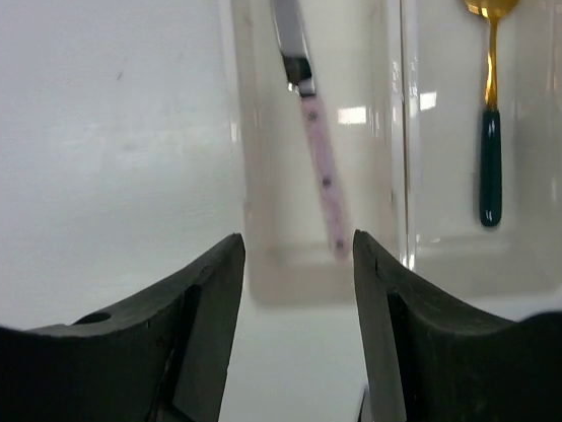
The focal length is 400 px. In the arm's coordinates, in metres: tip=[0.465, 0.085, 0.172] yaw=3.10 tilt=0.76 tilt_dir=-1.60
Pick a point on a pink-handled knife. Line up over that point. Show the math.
Pink-handled knife: pixel (288, 25)
Where the gripper would land: (308, 193)
Error right in the image ≈ -0.012 m
Error up in the image ≈ 0.112 m
Image right, in the arm's axes = (cos(yaw), sin(yaw)) = (cos(3.10), sin(3.10)) = (-0.999, 0.042)
Image up, in the arm's axes = (-sin(yaw), cos(yaw)) = (-0.042, -0.999)
Move = error right * image right + error up * image up = -0.012 * (-0.999, 0.042) + 0.112 * (-0.042, -0.999) = (0.007, -0.112) m
New position = tip + move = (0.465, 0.085) + (0.007, -0.112) = (0.472, -0.027) m
Distance to move = sqrt(0.007^2 + (-0.112)^2) = 0.112 m
Lined up already (within 0.02 m)? 0.112 >= 0.02, so no
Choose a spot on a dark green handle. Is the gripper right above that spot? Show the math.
Dark green handle: pixel (491, 139)
Where the gripper would land: (308, 193)
Error right in the image ≈ 0.123 m
Error up in the image ≈ 0.036 m
Image right, in the arm's axes = (cos(yaw), sin(yaw)) = (cos(3.10), sin(3.10)) = (-0.999, 0.042)
Image up, in the arm's axes = (-sin(yaw), cos(yaw)) = (-0.042, -0.999)
Move = error right * image right + error up * image up = 0.123 * (-0.999, 0.042) + 0.036 * (-0.042, -0.999) = (-0.124, -0.031) m
New position = tip + move = (0.465, 0.085) + (-0.124, -0.031) = (0.341, 0.054) m
Distance to move = sqrt((-0.124)^2 + (-0.031)^2) = 0.128 m
Lined up (within 0.02 m)? 0.128 >= 0.02, so no
